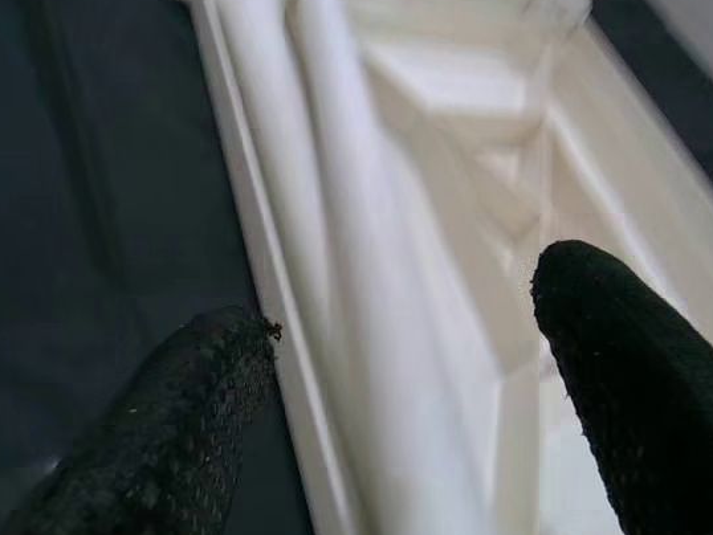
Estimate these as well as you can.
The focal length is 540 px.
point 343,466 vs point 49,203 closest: point 343,466
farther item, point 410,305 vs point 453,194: point 453,194
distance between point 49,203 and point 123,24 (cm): 12.3
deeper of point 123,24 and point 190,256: point 123,24
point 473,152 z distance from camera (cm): 31.6
